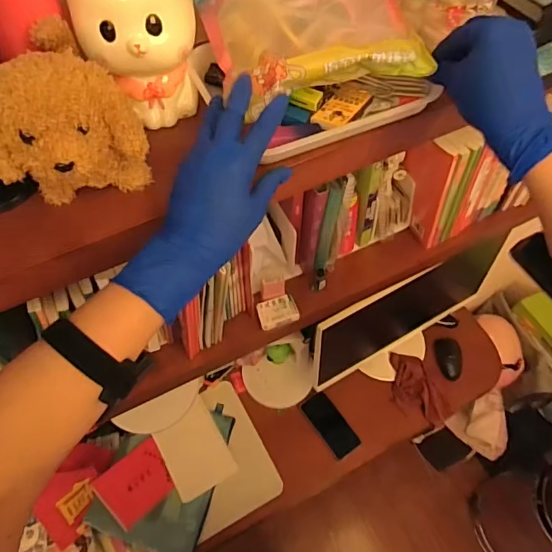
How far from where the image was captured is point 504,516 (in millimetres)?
1587

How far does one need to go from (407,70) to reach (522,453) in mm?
1561

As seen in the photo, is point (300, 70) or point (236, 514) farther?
point (236, 514)

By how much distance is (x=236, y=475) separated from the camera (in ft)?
3.530

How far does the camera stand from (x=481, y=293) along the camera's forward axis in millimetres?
1519

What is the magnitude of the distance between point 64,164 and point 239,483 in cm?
91.9

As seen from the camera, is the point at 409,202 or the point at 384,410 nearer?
the point at 409,202

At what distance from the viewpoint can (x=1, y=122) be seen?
0.327m

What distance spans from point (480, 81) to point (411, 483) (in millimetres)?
1719

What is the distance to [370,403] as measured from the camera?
1.151m

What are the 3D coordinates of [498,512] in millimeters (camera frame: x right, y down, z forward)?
(760, 809, 1601)

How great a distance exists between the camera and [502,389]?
1406 mm

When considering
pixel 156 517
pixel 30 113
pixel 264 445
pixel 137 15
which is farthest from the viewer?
pixel 264 445

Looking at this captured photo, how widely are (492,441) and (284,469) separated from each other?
0.686 metres

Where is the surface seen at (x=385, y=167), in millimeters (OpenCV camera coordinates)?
(164, -162, 700)

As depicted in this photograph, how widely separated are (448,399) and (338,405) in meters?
0.271

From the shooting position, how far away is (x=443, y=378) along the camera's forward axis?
1.164 m

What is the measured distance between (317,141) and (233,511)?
0.890 m

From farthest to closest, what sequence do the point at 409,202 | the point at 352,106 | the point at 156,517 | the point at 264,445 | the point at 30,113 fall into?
the point at 264,445
the point at 156,517
the point at 409,202
the point at 352,106
the point at 30,113

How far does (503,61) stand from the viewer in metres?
0.367

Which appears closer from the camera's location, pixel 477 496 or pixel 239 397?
pixel 239 397

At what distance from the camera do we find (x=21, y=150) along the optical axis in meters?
0.344

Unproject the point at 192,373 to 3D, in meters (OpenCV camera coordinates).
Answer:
(-0.128, 0.150, 0.721)
